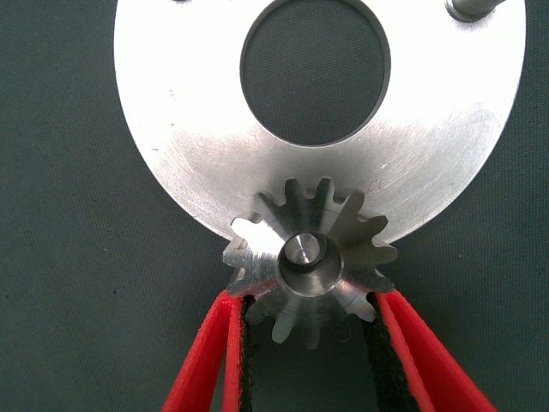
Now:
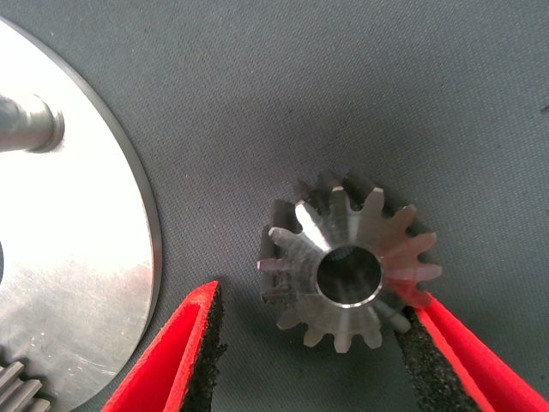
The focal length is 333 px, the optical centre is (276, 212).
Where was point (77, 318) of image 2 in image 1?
[415, 167]
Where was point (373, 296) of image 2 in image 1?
moved
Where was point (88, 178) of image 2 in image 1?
[489, 50]
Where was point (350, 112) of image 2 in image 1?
out of view
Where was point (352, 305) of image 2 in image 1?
moved
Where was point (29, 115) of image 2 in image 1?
out of view
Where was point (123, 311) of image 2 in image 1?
[455, 170]
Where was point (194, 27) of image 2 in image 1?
out of view
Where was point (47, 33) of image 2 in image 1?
out of view
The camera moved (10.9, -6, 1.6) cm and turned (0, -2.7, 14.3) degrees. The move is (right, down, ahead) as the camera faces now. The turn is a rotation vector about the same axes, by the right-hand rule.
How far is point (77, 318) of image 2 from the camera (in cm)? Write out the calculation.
Match in image 1: (415, 167)
Lens distortion: small
Without the rotation = (415, 167) rotated by (0, 2.7, -14.3) degrees = (418, 131)
Shift in x = 418 - 77 = 341 px
Pixels from centre = 418 - 276 = 142 px
Depth = (focal length × move right - pixels from centre × move ahead) / shift = (333 × 10.9 - 142 × 1.6) / 341 = (3629.7 - 227.2) / 341 = 3402.5 / 341 = 10.0 cm
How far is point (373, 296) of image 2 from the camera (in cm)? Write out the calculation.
Match in image 1: it moved, so can't triangulate
Depth by eye ≈ 7.7 cm
